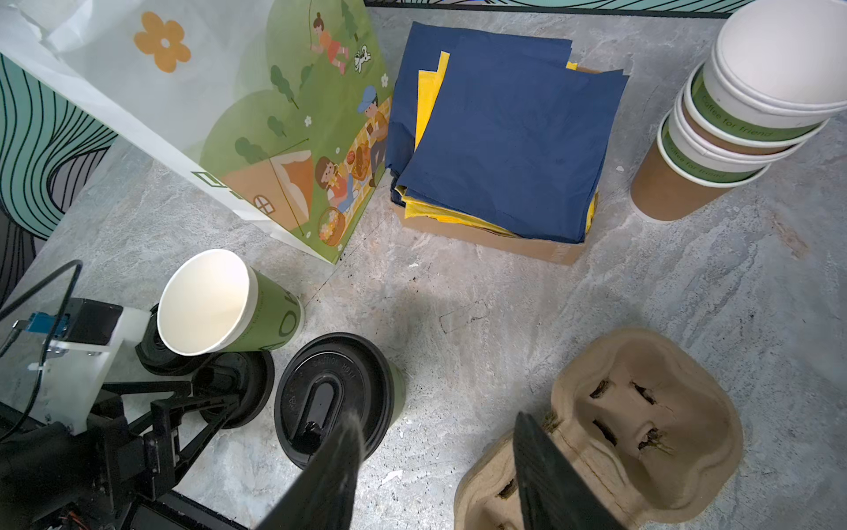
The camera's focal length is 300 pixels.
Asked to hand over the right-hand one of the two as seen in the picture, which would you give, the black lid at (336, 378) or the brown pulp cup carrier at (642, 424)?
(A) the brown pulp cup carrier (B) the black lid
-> A
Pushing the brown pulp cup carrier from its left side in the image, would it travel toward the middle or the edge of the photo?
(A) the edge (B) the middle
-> A
